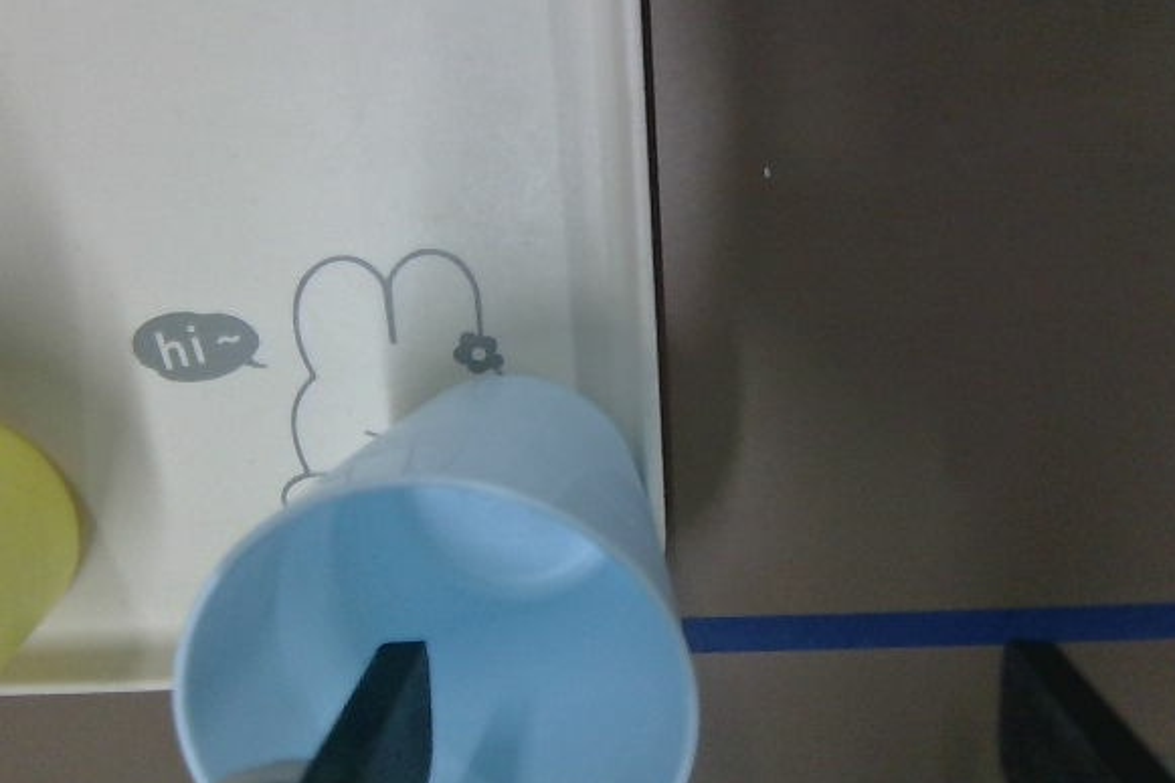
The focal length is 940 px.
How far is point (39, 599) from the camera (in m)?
0.200
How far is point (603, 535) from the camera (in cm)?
13.2
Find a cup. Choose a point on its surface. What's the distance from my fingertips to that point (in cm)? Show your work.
Where the fingertips would meet: pixel (724, 660), depth: about 16.0 cm
Cup: pixel (488, 533), depth: about 21.7 cm
Forward = object depth - fingertip depth = 21.7 - 16.0 = 5.7 cm
Right of the fingertips: about -5.0 cm
Down from the fingertips: about -0.9 cm
Total distance = sqrt(forward^2 + right^2 + down^2) = sqrt(5.7^2 + (-5.0)^2 + (-0.9)^2) = 7.6 cm
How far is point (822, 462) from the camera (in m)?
0.219
